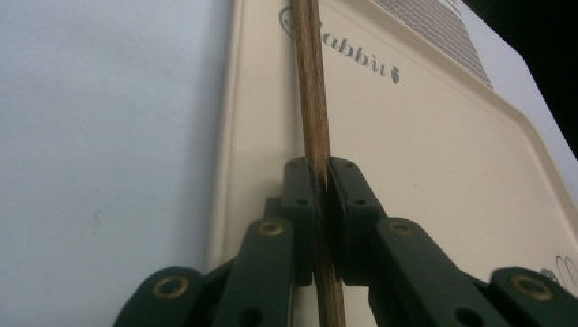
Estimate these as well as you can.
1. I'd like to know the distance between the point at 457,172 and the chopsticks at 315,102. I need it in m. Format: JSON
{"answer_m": 0.139}
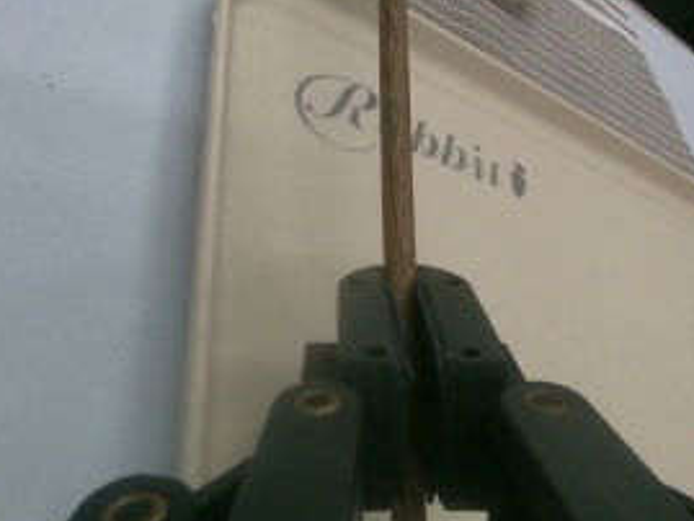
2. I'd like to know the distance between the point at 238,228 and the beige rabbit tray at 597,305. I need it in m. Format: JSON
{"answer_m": 0.143}
